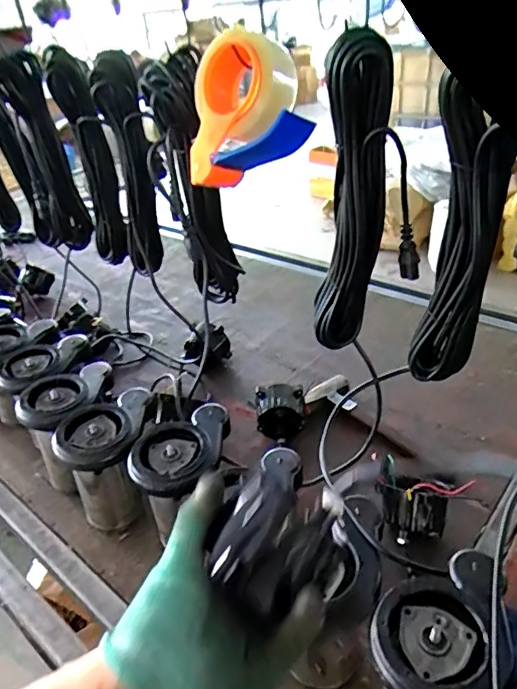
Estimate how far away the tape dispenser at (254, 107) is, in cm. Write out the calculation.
Edge pixels: (235, 25), (234, 186)
Actual size ≈ 18.7 cm
Size in the image = √((235 - 234)² + (186 - 25)²) = 161 px
Focal length ≈ 520 px
Depth = focal length × actual size / size in the image = 520 × 18.7 / 161 = 60.4 cm
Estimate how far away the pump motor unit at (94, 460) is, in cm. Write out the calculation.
Edge pixels: (128, 390), (123, 531)
Actual size ≈ 22.6 cm
Size in the image = √((128 - 123)² + (531 - 390)²) = 141 px
Depth = focal length × actual size / size in the image = 520 × 22.6 / 141 = 83.3 cm
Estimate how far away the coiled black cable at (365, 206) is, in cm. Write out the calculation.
Edge pixels: (365, 25), (349, 344)
Actual size ≈ 35.2 cm
Size in the image = √((365 - 349)² + (344 - 25)²) = 319 px
Depth = focal length × actual size / size in the image = 520 × 35.2 / 319 = 57.4 cm
